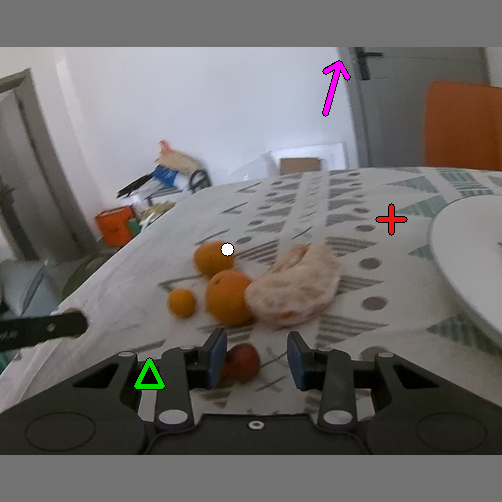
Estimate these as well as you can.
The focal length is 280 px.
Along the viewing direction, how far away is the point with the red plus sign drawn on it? 10 in from the camera.
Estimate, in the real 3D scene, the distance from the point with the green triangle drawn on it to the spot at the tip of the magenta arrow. It's about 64 in.
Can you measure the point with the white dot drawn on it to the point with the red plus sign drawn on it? Close to 7 in.
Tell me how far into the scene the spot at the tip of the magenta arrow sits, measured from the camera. Maybe 48 in.
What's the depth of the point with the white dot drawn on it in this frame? Around 10 in.
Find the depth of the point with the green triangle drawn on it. Depth: 3 in.
